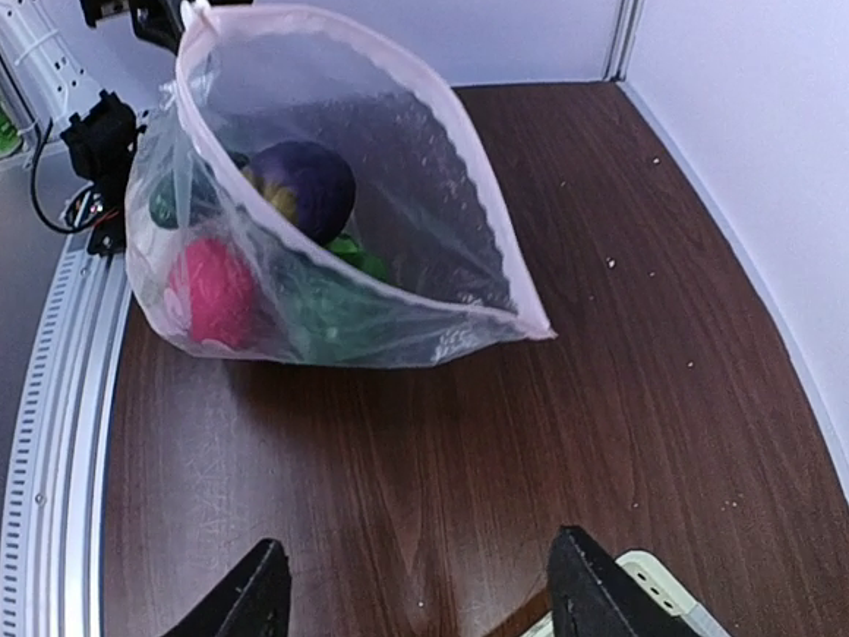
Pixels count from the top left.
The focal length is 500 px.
For the fingertips to be even with the red ball, the arm must advance 188mm.
Relative to my fingers, the red ball is on my left.
